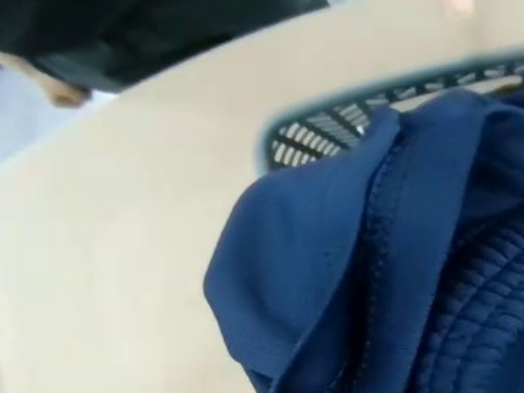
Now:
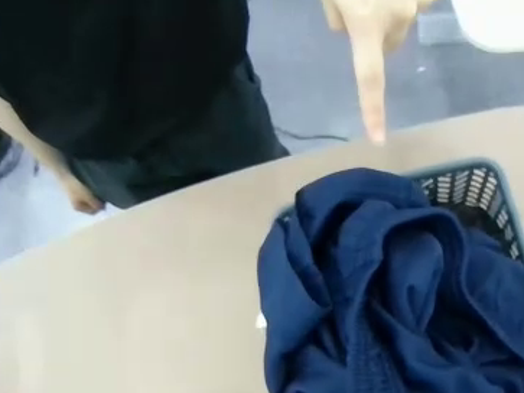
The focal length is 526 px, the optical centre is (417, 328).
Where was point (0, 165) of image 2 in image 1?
hidden
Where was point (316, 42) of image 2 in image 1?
out of view
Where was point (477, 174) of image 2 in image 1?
out of view
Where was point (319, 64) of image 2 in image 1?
out of view
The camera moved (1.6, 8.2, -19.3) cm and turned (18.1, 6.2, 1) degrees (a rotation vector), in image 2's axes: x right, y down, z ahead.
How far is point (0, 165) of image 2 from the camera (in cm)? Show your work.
In image 1: hidden, so can't triangulate
Depth ≈ 152.9 cm
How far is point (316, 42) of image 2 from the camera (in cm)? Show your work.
In image 1: out of view, so can't triangulate
Depth ≈ 159.1 cm
